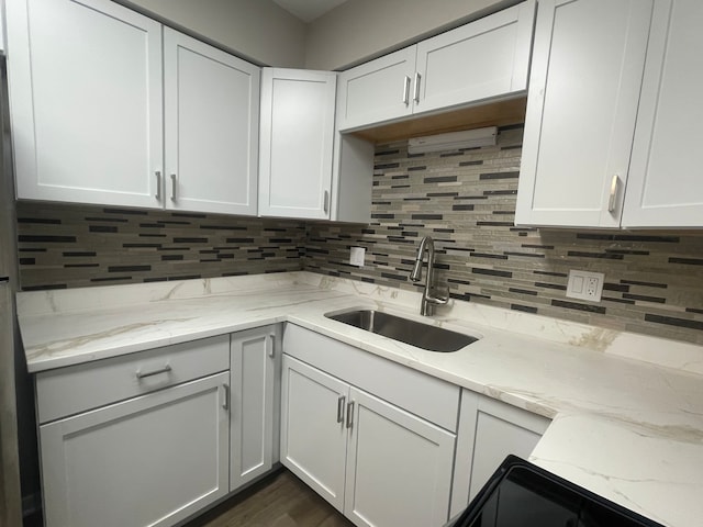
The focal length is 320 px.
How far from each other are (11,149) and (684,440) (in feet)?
6.67

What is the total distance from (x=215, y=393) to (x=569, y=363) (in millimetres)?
1328

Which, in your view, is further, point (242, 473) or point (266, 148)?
point (266, 148)

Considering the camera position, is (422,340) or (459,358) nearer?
(459,358)

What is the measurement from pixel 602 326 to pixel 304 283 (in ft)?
5.58

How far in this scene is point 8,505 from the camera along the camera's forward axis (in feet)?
2.37

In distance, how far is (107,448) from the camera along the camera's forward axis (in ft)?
3.52

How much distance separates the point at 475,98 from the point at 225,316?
1.36 metres

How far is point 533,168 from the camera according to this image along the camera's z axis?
3.61 ft

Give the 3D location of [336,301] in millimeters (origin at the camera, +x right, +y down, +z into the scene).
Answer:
(-84, 216, 1839)

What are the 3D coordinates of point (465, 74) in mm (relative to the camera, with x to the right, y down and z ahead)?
(438, -731, 1247)

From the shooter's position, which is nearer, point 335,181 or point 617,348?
point 617,348

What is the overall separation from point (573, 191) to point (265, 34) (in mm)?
1625

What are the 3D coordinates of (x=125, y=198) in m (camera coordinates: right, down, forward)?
(-0.90, -0.26, 1.29)

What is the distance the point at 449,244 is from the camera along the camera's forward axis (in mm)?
1623

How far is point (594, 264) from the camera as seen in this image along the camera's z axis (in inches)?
48.5

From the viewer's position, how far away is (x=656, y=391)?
3.05 ft

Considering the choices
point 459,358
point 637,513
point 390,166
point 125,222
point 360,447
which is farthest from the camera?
point 390,166

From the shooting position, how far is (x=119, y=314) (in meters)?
1.40

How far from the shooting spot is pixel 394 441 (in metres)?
1.15

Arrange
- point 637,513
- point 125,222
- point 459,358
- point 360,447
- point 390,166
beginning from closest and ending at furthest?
point 637,513 → point 459,358 → point 360,447 → point 125,222 → point 390,166

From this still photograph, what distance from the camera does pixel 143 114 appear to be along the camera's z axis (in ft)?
4.31

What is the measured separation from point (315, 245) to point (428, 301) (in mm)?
1002
